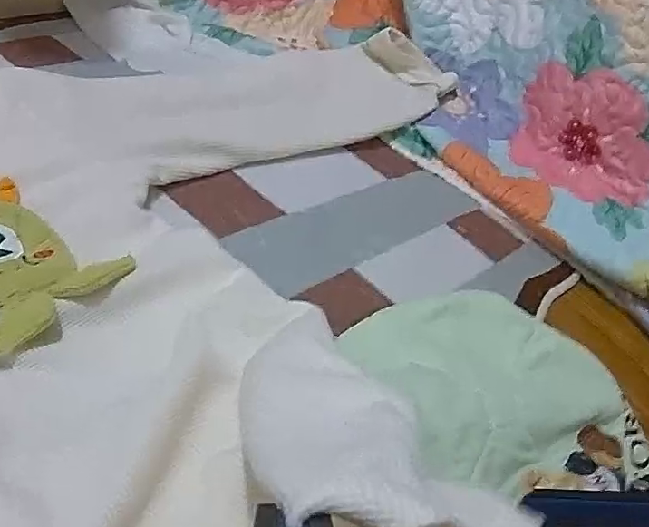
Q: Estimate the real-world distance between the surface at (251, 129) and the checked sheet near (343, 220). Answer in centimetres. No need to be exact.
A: 12 cm
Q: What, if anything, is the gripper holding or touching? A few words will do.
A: It seems to be touching white fabric
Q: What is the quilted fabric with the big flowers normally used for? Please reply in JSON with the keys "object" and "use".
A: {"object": "floral quilt", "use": "covering a bed and keeping people warm"}
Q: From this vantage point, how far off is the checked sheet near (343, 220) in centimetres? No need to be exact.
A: 51 cm
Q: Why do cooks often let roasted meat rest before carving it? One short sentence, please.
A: Resting helps the meat hold on to its juices when it is cut.
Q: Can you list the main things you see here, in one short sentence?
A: There is a white long-sleeved garment with a green character on it, a pale green cloth item, a floral quilt and a checked cover.
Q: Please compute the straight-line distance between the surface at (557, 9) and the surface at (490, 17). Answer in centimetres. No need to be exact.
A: 7 cm
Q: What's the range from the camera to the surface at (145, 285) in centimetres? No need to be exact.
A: 37 cm
